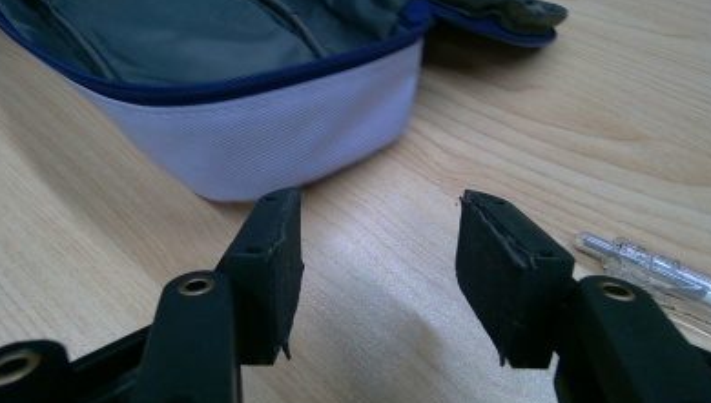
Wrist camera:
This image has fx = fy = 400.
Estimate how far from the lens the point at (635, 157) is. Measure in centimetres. Approximately 16.5 centimetres.
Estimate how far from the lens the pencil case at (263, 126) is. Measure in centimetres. Approximately 11.8 centimetres.
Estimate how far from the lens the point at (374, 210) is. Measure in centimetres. Approximately 14.4 centimetres.
